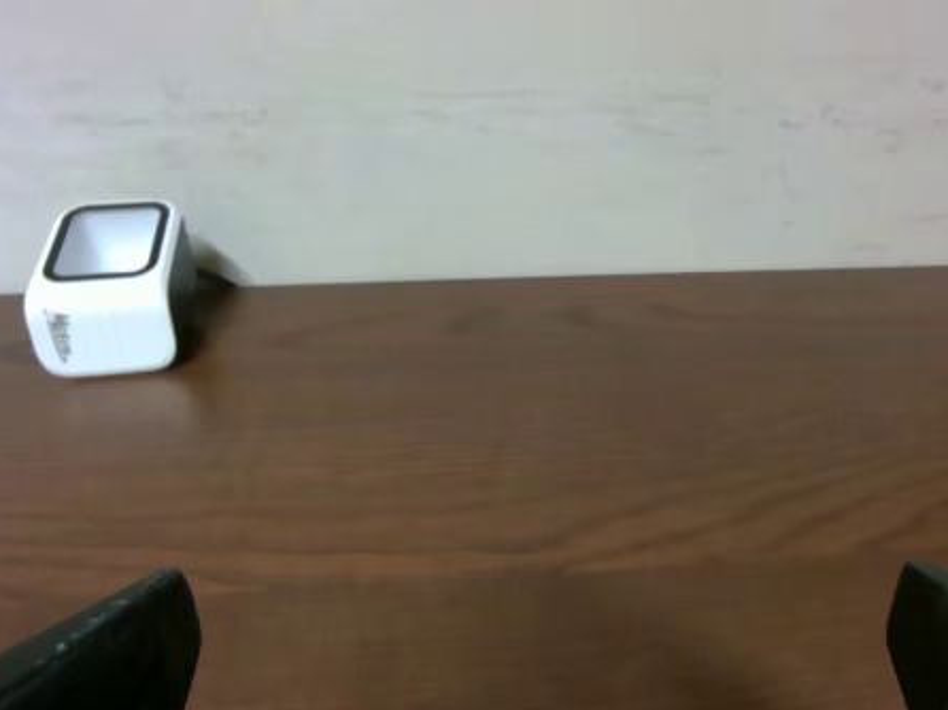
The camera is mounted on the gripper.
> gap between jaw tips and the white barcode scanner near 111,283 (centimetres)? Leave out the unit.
44.2
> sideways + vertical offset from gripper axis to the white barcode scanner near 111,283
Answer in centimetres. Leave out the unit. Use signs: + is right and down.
[-27.0, 5.3]
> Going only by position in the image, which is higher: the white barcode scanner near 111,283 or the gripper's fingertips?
the white barcode scanner near 111,283
